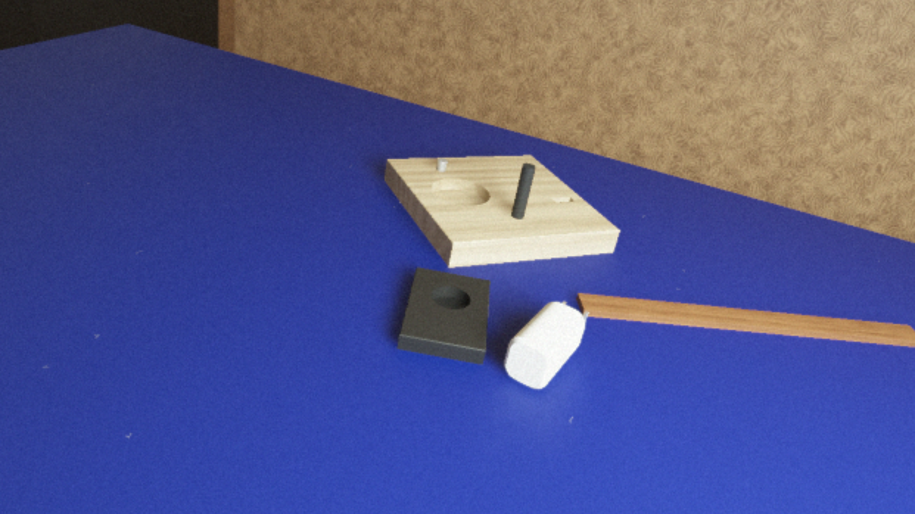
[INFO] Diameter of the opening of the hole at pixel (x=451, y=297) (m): 0.021 metres
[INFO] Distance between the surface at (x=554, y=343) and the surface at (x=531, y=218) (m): 0.140 metres
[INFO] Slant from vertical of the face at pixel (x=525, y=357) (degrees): 0°
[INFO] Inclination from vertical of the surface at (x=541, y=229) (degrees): 88°
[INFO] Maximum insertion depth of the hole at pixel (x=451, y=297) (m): 0.007 metres
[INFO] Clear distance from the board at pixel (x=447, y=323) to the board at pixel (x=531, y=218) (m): 0.020 metres
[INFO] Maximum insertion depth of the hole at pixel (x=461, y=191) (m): 0.008 metres
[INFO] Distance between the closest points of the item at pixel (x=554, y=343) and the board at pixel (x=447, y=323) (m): 0.010 metres
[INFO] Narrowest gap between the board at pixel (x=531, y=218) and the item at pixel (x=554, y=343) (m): 0.064 metres
